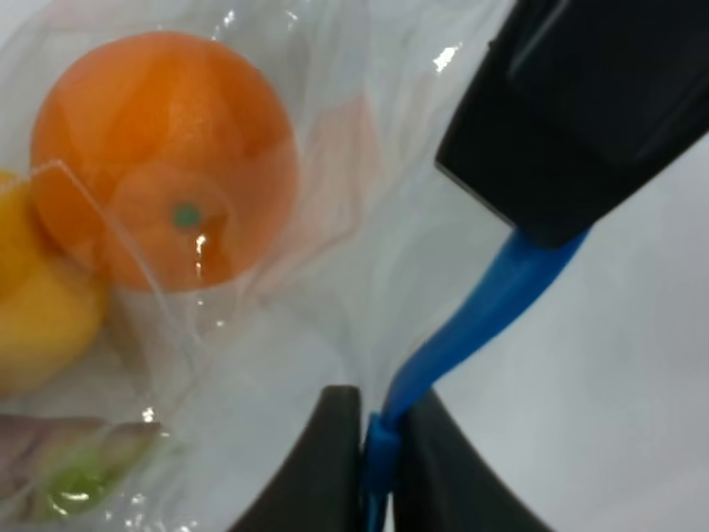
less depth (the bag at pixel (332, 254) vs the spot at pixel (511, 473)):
The spot at pixel (511, 473)
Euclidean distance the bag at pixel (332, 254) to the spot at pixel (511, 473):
15 centimeters
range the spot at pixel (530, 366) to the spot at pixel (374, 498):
12 centimeters
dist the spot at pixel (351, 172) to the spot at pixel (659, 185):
10 centimeters
